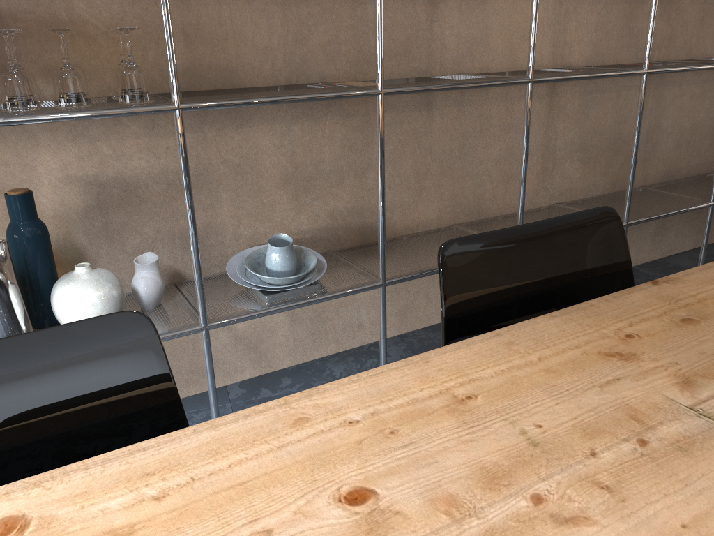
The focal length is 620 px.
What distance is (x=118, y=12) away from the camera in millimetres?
1667

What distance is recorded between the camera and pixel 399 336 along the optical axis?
2484mm

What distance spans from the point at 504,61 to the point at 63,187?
5.33 feet

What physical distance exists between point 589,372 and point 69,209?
1.50m

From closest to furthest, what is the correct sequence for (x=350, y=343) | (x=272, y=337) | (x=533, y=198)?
1. (x=272, y=337)
2. (x=350, y=343)
3. (x=533, y=198)

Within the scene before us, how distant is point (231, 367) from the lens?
2158 mm

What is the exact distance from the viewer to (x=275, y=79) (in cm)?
194

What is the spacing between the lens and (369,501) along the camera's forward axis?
22.9 inches

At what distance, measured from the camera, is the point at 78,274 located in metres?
1.55

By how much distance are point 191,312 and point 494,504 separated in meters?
1.31

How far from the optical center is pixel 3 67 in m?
1.57

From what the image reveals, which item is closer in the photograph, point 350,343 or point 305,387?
point 305,387

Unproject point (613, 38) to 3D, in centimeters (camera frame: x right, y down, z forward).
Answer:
(109, -96, 262)

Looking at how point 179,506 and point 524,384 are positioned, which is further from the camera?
point 524,384

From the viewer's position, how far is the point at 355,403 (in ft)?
2.43

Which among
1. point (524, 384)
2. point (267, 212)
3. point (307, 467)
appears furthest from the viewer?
point (267, 212)

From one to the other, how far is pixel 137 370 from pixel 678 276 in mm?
905

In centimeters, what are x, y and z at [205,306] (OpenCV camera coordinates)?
(-40, 10, 164)

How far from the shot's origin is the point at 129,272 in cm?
188

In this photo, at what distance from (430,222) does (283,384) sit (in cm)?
84

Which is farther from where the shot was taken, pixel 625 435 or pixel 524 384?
pixel 524 384

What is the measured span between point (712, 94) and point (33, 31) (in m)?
3.00

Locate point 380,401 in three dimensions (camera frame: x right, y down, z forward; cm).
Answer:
(3, 16, 74)
